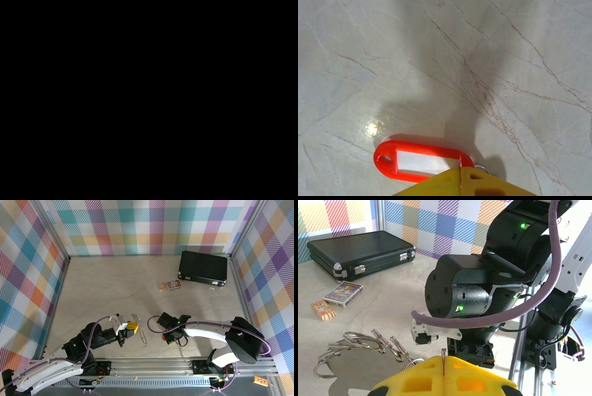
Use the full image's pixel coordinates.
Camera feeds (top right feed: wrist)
wrist-cam TCP alignment to the key seen at 422,160 - left by 1.9 cm, up by 0.4 cm
forward end effector travel left to the key seen at 422,160 - 0.8 cm
